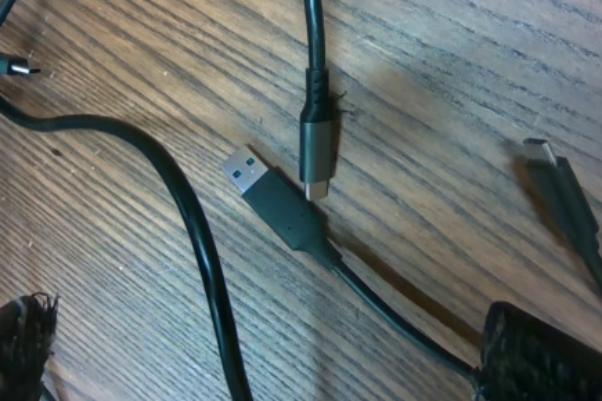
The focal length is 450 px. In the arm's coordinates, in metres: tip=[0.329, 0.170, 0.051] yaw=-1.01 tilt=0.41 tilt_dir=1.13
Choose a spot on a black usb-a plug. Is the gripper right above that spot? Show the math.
Black usb-a plug: at (271, 195)
Spot straight below the gripper: (310, 252)
Gap right in the picture ~ -0.013 m
Gap up in the picture ~ 0.017 m
Picture right, in the arm's axes = (cos(yaw), sin(yaw)) = (cos(-1.01), sin(-1.01)) = (0.532, -0.847)
Picture up, in the arm's axes = (-sin(yaw), cos(yaw)) = (0.847, 0.532)
Move = gap right * picture right + gap up * picture up = -0.013 * (0.532, -0.847) + 0.017 * (0.847, 0.532) = (0.007, 0.020) m
Goal = tip + move = (0.329, 0.170) + (0.007, 0.020) = (0.336, 0.190) m
Length of the move = sqrt(0.007**2 + 0.020**2) = 0.021 m
Lined up (within 0.02 m)? 0.021 >= 0.02, so no
